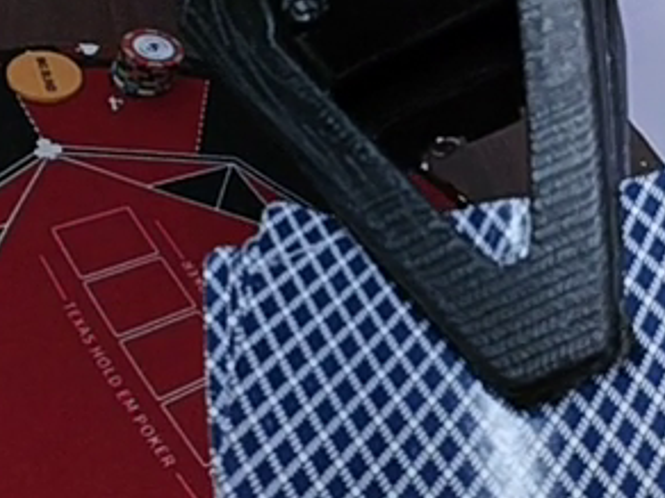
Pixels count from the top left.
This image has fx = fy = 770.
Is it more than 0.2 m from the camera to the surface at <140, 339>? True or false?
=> true
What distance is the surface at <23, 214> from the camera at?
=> ~0.379 m
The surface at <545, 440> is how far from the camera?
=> ~0.081 m
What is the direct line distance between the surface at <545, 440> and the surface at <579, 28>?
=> ~0.052 m
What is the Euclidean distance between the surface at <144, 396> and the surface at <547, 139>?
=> ~0.277 m
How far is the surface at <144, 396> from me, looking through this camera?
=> ~0.333 m
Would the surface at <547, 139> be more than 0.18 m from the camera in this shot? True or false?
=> false
